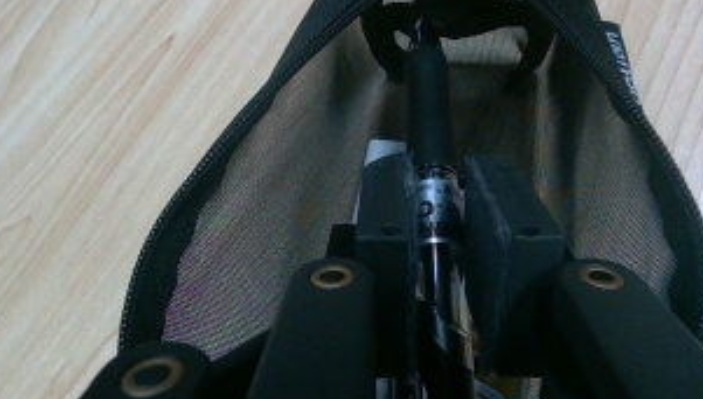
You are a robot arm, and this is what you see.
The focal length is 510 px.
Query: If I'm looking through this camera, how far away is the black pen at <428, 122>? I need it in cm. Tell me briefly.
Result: The black pen at <428, 122> sits 11.3 centimeters from the camera.
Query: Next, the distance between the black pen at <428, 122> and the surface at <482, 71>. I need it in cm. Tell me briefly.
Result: The distance separating the black pen at <428, 122> and the surface at <482, 71> is roughly 8.0 centimeters.
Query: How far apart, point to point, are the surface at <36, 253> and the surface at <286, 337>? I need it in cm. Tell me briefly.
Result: From the surface at <36, 253> to the surface at <286, 337> it is 17.4 centimeters.
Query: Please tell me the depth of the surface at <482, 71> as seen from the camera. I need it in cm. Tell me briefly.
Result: The surface at <482, 71> appears at a camera distance of 18.1 centimeters.
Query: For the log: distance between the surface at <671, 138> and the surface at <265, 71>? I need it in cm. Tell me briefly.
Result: As the crow flies, the surface at <671, 138> to the surface at <265, 71> is 15.1 centimeters.
